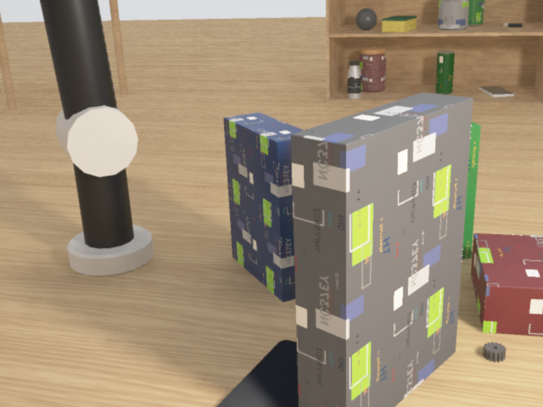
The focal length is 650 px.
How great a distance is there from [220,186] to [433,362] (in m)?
0.720

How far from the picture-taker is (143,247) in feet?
3.230

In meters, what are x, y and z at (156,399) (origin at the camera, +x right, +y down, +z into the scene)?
(-0.121, 0.206, 0.687)

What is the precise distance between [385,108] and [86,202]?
515 millimetres

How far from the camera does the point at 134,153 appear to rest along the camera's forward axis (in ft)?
3.056

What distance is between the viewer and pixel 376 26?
216.6 centimetres

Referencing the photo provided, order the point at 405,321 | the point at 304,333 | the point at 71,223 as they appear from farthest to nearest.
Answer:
the point at 71,223
the point at 405,321
the point at 304,333

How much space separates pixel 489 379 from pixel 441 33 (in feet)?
4.664

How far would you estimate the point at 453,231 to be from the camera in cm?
67.6

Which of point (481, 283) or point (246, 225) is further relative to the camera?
point (246, 225)

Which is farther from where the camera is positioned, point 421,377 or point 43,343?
point 43,343

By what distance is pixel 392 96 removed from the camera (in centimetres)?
208.4

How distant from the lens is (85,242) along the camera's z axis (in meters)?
0.993

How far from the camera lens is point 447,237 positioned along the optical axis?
0.669 metres

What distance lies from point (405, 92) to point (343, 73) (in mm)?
258

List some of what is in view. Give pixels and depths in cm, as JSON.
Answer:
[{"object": "gear", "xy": [494, 352], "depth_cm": 72.4}, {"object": "box", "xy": [261, 198], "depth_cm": 86.8}]

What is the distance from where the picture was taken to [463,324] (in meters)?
0.803

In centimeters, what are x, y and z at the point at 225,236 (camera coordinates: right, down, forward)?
(-7.7, 5.6, 108.9)
